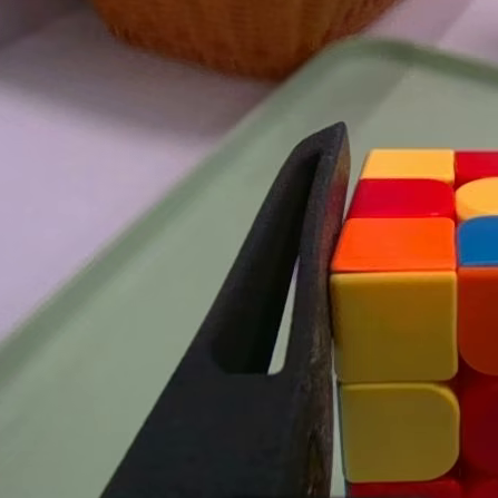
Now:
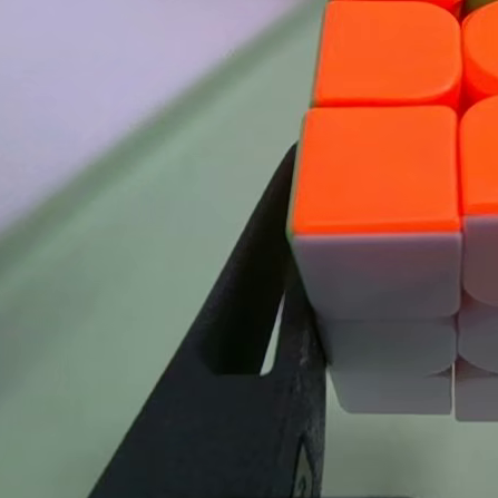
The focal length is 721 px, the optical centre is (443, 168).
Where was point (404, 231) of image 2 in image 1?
moved
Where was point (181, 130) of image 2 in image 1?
[63, 332]
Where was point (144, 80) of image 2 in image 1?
[19, 265]
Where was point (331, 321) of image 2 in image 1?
on the gripper
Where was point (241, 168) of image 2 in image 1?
[135, 375]
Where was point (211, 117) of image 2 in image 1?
[99, 311]
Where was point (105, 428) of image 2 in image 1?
out of view
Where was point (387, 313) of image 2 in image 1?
on the gripper
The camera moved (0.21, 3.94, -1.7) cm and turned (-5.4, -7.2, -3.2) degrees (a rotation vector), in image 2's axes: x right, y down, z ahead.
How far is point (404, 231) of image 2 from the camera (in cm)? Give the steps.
In image 1: it moved, so can't triangulate
Depth by eye: about 7.7 cm
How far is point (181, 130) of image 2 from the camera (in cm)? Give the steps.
In image 1: (63, 332)
Lens distortion: small
Corrected for the turn = (63, 332) rotated by (5.4, 7.2, 3.2) degrees = (171, 237)
Parallax in y = 237 - 130 = 107 px
Pixels from centre = 237 - 168 = 69 px
Depth = (focal length * move down - pixels from centre * move ahead) / parallax = (721 * 3.94 - 69 * (-1.7)) / 107 = (2840.74 - (-117.3)) / 107 = 2958.04 / 107 = 27.6 cm
